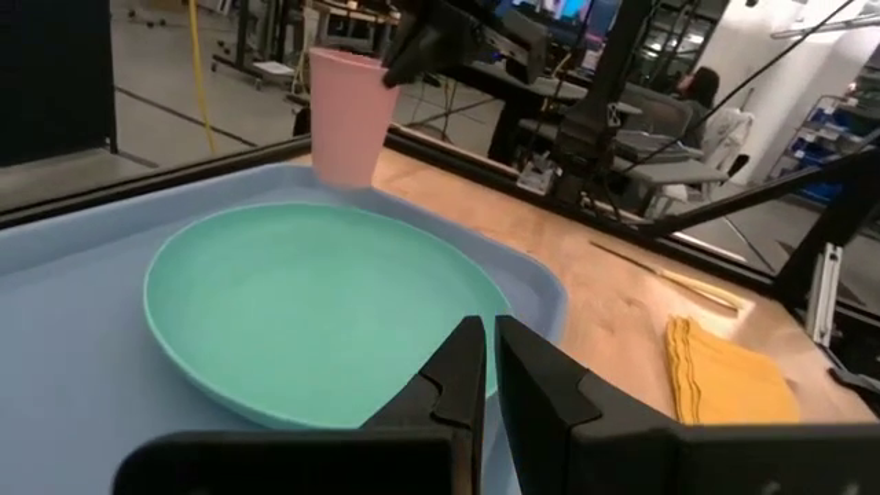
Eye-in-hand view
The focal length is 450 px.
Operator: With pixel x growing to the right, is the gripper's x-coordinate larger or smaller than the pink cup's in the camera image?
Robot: larger
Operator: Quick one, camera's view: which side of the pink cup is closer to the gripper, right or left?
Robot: right
